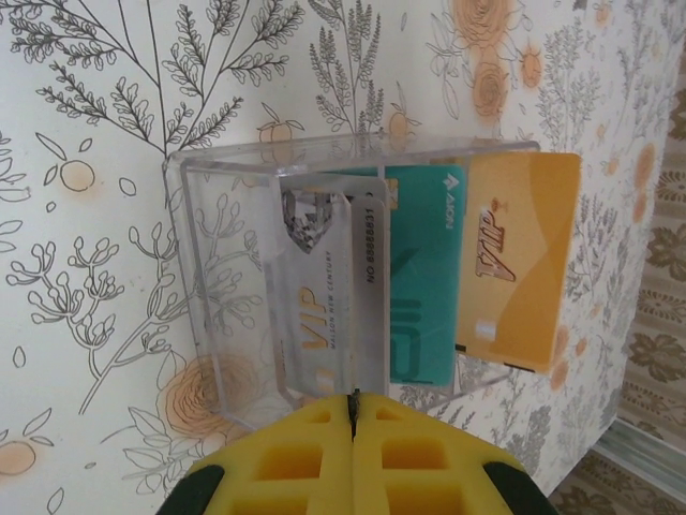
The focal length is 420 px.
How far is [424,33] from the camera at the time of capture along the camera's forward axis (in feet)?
0.612

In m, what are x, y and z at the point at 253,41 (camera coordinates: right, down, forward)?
(-0.032, -0.075, 0.144)

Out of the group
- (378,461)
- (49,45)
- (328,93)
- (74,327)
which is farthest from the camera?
(328,93)

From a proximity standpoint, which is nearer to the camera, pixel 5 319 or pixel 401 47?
pixel 5 319

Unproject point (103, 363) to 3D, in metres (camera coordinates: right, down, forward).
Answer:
(-0.083, 0.036, 0.142)

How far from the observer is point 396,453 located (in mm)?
72

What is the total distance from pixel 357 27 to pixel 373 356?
0.420 ft

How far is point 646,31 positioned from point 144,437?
0.411 m

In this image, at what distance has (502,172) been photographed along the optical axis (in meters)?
0.155

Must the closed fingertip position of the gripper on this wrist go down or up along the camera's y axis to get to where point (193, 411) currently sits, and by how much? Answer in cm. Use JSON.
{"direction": "down", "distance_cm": 2.7}

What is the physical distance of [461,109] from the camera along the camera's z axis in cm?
21.3

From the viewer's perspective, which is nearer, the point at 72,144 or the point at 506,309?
the point at 72,144

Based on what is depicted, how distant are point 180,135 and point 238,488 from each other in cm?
11.5

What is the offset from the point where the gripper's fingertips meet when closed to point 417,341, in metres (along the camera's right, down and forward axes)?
(0.026, -0.003, 0.068)

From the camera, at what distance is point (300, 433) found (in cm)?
7.3

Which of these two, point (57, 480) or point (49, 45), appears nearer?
point (49, 45)

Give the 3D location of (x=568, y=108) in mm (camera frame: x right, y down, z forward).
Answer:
(146, -97, 273)

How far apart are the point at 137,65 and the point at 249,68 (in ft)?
0.119

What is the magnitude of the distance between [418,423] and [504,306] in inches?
4.34

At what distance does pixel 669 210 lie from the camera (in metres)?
0.436

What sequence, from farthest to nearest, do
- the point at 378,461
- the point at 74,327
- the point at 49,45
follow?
the point at 74,327, the point at 49,45, the point at 378,461

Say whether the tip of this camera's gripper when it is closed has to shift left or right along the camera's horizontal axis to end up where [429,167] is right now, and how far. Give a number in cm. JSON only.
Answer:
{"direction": "right", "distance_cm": 2.6}

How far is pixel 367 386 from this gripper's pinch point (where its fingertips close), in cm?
6.2

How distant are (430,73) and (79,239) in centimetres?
16.0

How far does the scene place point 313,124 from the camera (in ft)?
0.544

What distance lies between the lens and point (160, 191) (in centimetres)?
13.9

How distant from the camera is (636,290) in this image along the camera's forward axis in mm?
447
